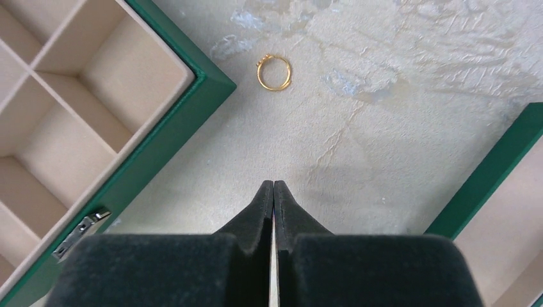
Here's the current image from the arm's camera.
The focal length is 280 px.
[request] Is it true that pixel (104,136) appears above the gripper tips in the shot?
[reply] Yes.
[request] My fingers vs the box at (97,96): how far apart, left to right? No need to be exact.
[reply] 12 cm to the left.
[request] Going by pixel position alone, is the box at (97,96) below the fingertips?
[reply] No.
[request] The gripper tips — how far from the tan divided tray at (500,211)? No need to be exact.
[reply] Approx. 15 cm.
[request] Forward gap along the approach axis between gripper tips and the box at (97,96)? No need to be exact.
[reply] Approx. 7 cm.
